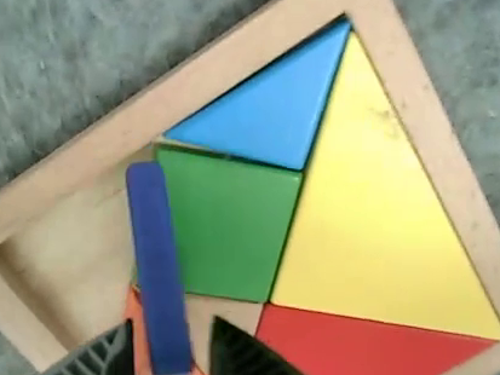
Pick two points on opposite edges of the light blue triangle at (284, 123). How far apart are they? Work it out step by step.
Actual span ≈ 2.5 cm
Edges: (254, 76), (307, 157)
Apparent span = sqrt((307 - 254)^2 + (157 - 76)^2) = 97 px
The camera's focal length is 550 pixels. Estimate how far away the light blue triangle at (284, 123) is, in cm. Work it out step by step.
Distance = focal length * actual span / apparent span = 550 * 2.5 / 97 = 14.2 cm
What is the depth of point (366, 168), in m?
0.14
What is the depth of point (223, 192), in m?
0.14
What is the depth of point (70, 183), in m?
0.14
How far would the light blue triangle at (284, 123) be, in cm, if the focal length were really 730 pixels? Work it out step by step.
Distance = focal length * actual span / apparent span = 730 * 2.5 / 97 = 18.8 cm
